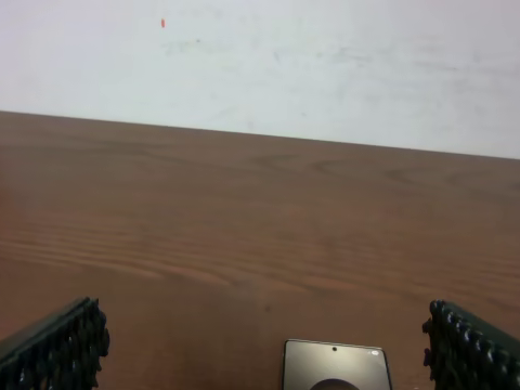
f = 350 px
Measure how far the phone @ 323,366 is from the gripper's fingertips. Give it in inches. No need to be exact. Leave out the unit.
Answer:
7
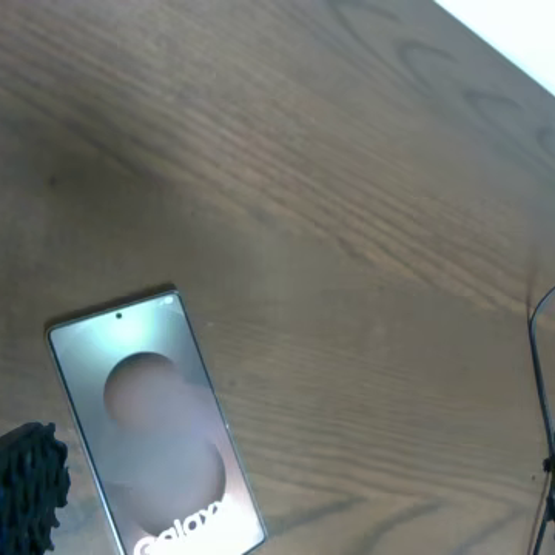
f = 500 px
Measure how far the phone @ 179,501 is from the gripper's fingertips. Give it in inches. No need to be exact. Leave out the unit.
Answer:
9
